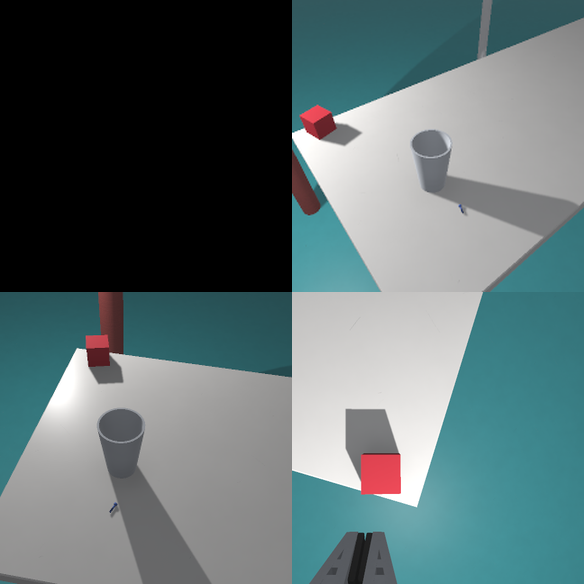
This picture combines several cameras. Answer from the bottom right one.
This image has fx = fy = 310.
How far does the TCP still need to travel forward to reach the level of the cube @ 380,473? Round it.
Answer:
23 cm
